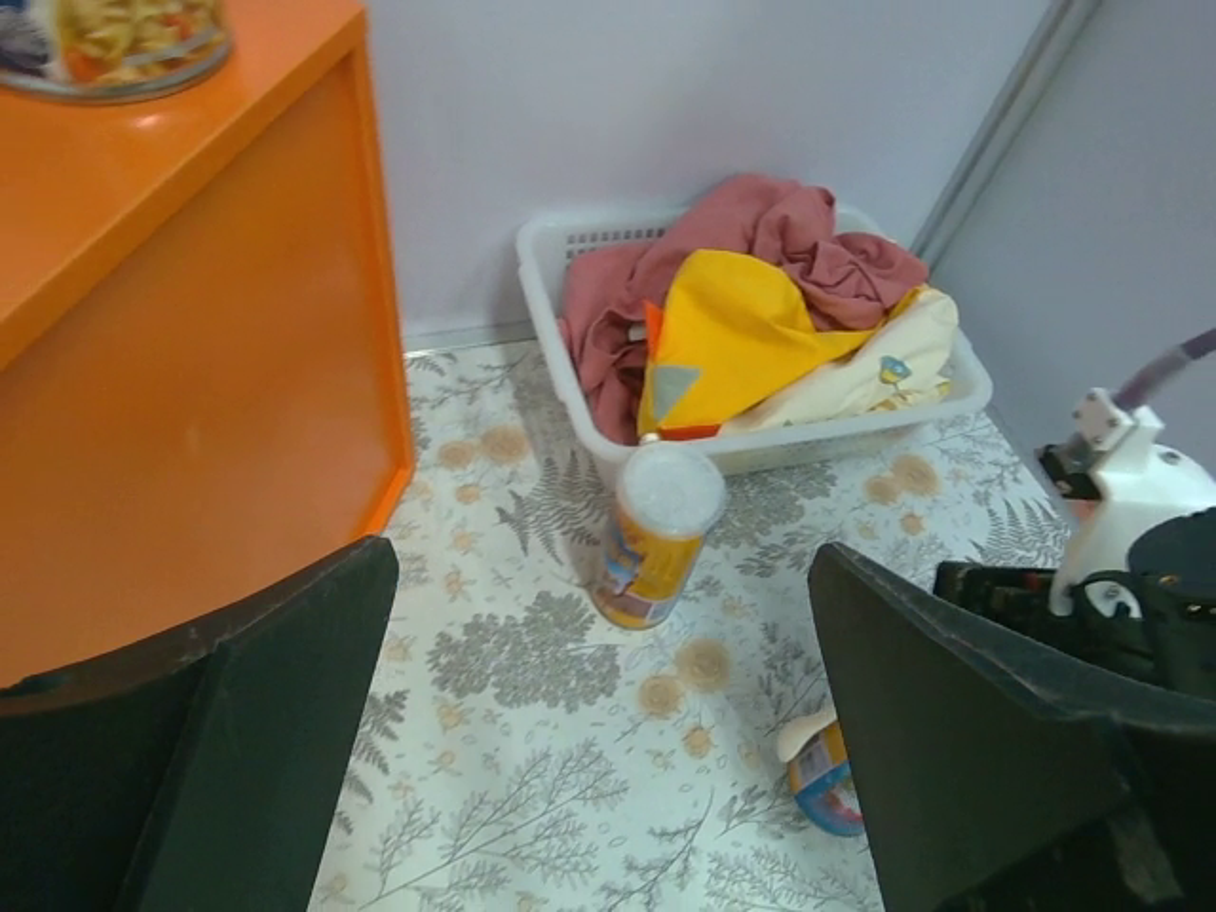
> From this photo, how wide is the can at [669, 504] (mm)? Just the number.
59
> Please tell me the depth of the can at [669, 504] as seen from the camera. Report lengths in mm. Just the number.
434
